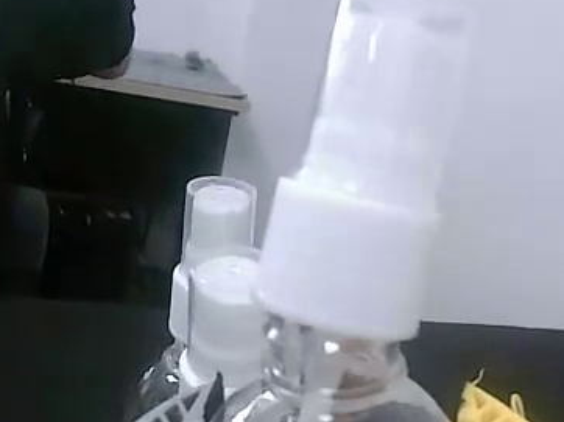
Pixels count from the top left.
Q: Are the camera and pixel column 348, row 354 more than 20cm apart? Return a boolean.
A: False
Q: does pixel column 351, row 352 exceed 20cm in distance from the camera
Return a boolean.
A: False
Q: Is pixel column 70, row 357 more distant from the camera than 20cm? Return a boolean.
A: True
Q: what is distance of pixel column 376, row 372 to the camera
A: Roughly 9.9cm from the viewpoint.
